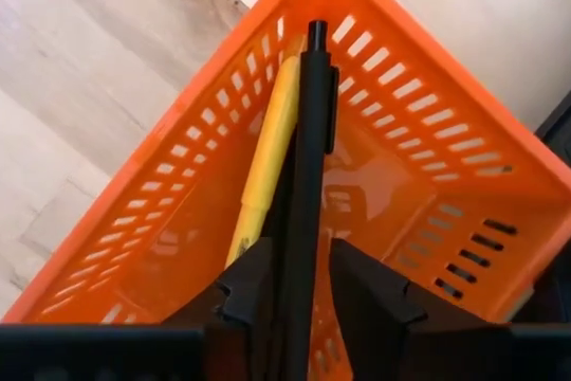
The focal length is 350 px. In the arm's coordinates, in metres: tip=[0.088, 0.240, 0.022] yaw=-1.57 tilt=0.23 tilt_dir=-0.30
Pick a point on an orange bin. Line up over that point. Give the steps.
Orange bin: pixel (452, 197)
Spot straight below the gripper: (306, 252)
Offset right in the picture ≈ 0.066 m
Offset up in the picture ≈ 0.012 m
Picture right, in the arm's axes = (cos(yaw), sin(yaw)) = (cos(-1.57), sin(-1.57)) = (0.001, -1.000)
Picture up, in the arm's axes = (-sin(yaw), cos(yaw)) = (1.000, 0.001)
Move = offset right × picture right + offset up × picture up = 0.066 × (0.001, -1.000) + 0.012 × (1.000, 0.001) = (0.012, -0.066) m
Target = tip + move = (0.088, 0.240) + (0.012, -0.066) = (0.100, 0.174) m
Length of the move = √(0.012² + (-0.066)²) = 0.067 m
Lined up already (within 0.02 m)? 0.067 ≥ 0.02, so no
